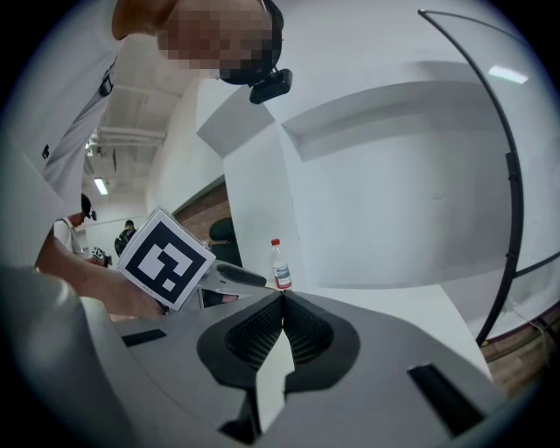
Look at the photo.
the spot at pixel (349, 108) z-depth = 16 inches
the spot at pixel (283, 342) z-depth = 10 inches
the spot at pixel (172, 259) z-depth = 3 inches
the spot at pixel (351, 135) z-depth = 19 inches
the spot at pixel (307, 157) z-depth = 23 inches
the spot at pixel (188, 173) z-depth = 42 inches
